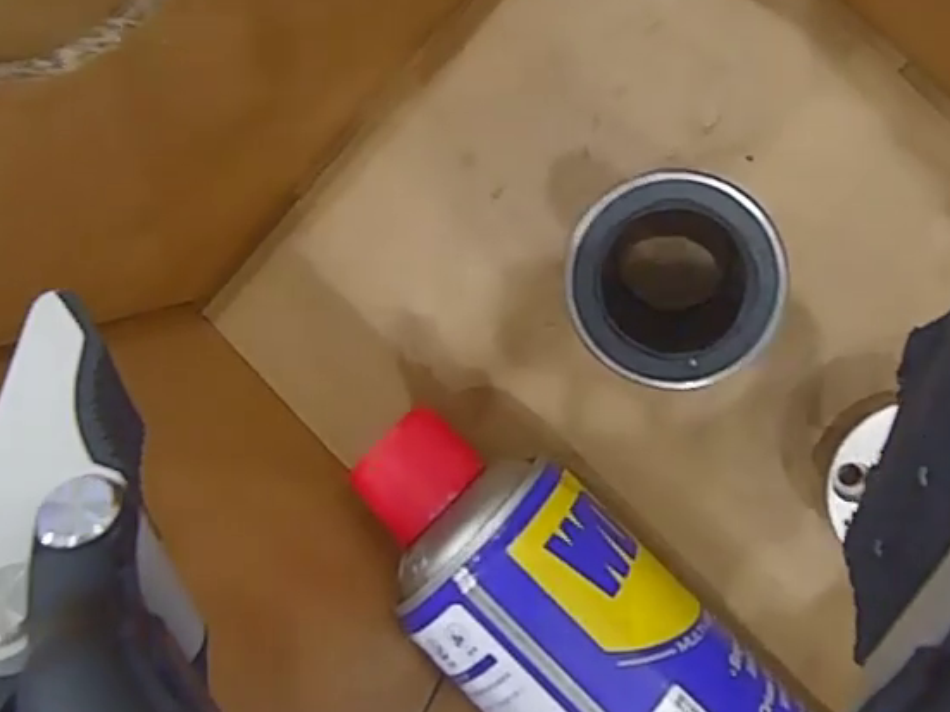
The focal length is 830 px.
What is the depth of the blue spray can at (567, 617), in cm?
21.9
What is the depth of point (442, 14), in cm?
25.5
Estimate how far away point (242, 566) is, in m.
0.228
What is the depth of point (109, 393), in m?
0.100
